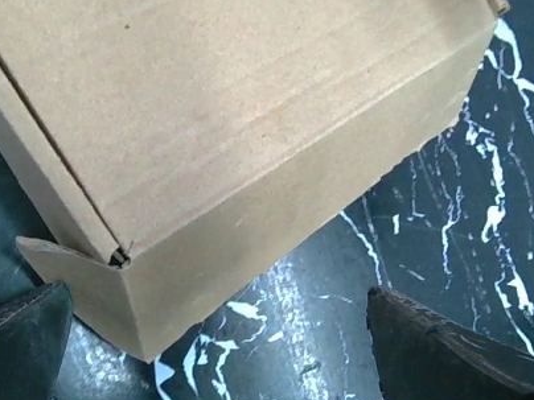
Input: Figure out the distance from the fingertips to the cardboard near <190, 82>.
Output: Close to 6.1 centimetres.
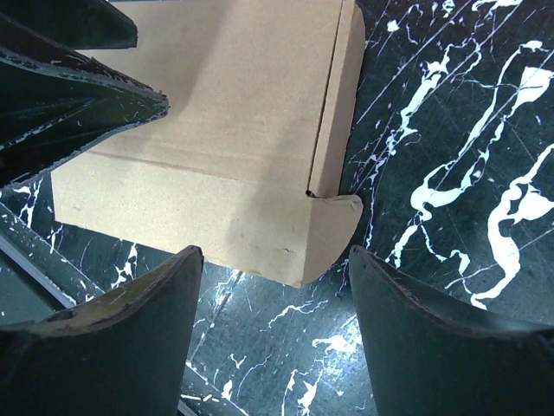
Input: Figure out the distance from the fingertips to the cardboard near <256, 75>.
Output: Close to 8.8 centimetres.
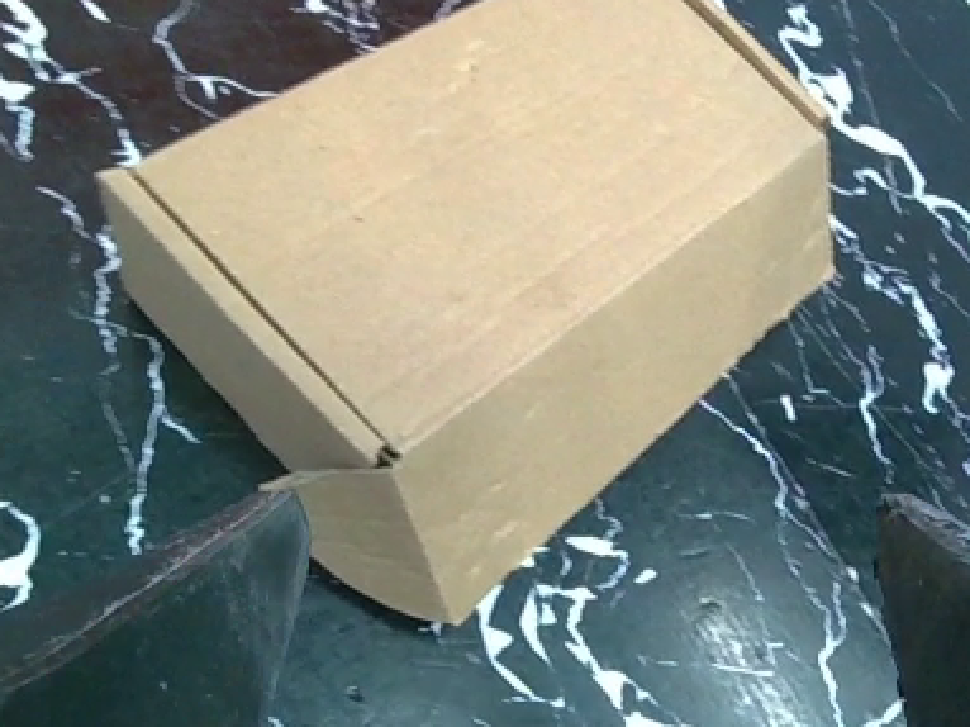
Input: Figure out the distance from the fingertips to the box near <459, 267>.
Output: Close to 10.1 centimetres.
